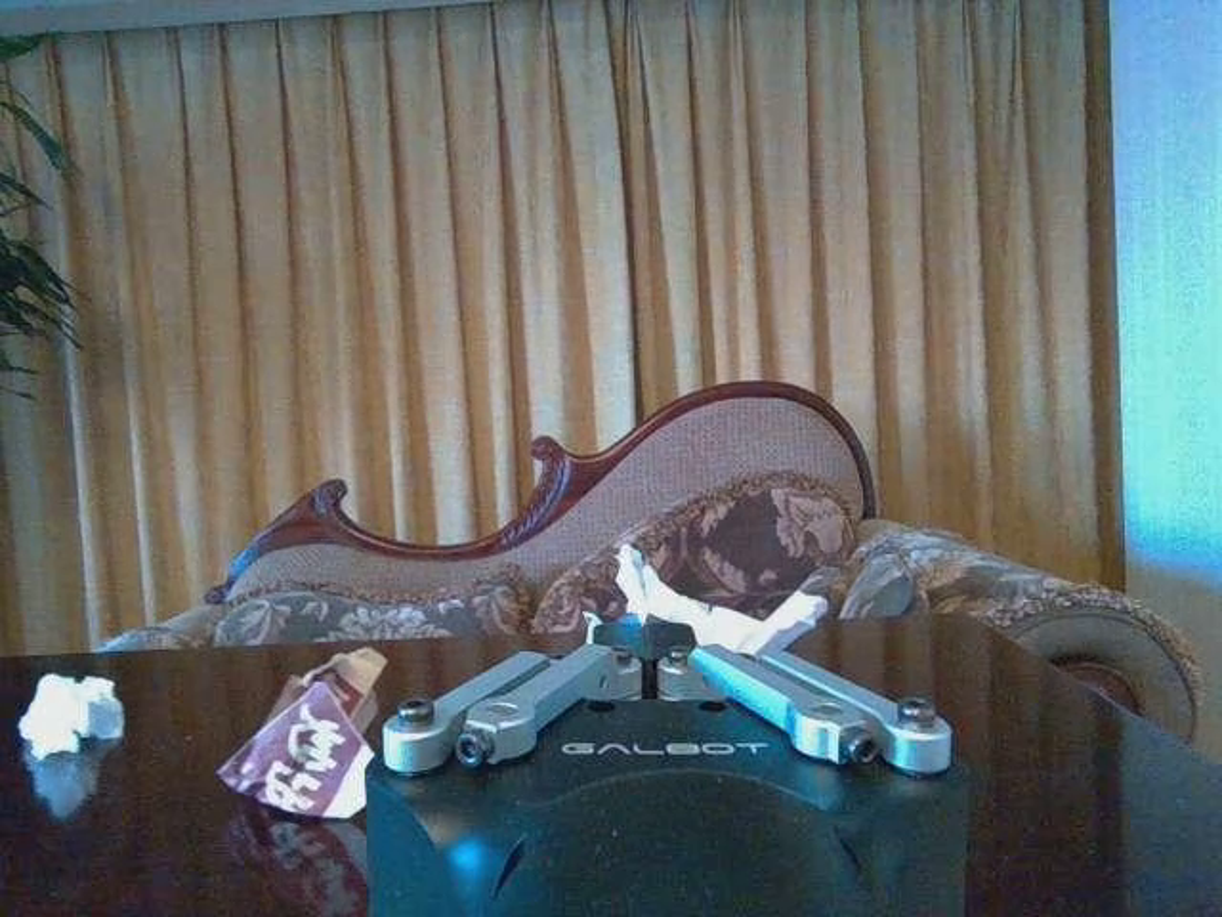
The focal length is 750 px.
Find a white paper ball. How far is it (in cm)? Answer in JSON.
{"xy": [69, 711], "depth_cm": 50.9}
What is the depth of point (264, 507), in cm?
248.6
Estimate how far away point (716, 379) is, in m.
2.447
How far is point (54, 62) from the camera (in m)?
2.403
